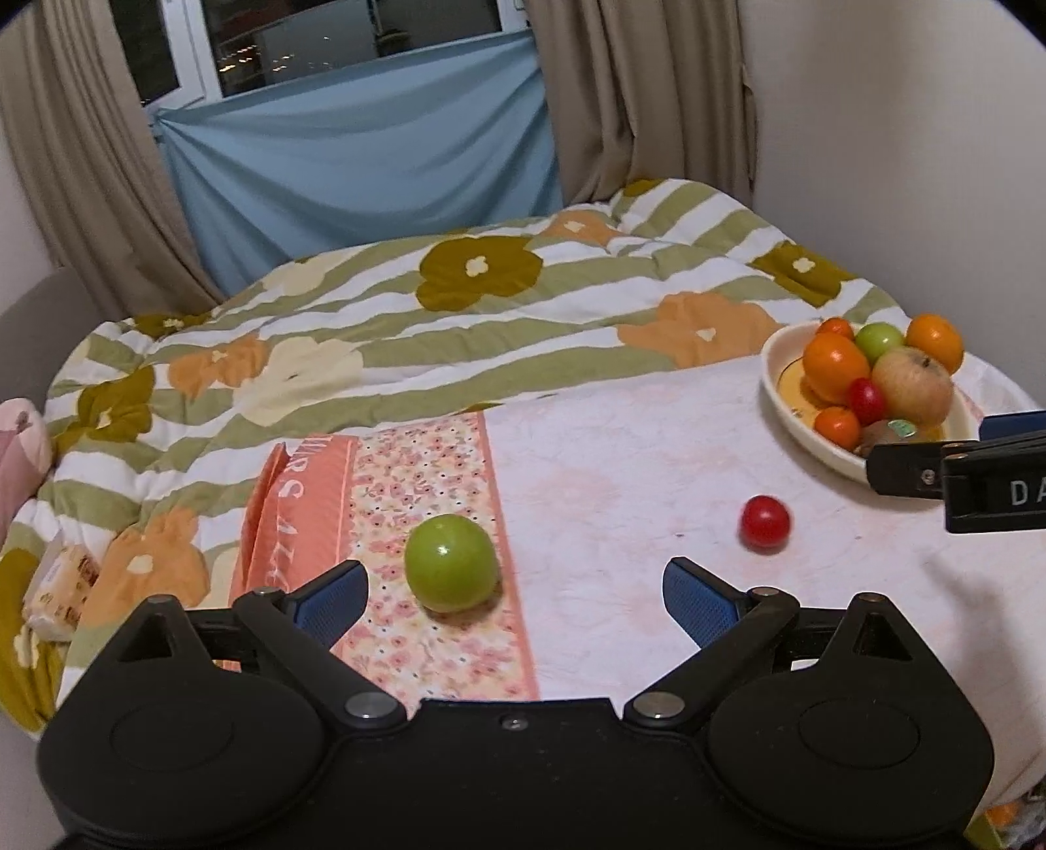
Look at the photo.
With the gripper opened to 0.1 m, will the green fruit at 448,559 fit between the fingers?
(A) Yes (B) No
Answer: A
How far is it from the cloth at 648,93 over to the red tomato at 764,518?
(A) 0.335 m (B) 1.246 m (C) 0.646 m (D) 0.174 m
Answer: B
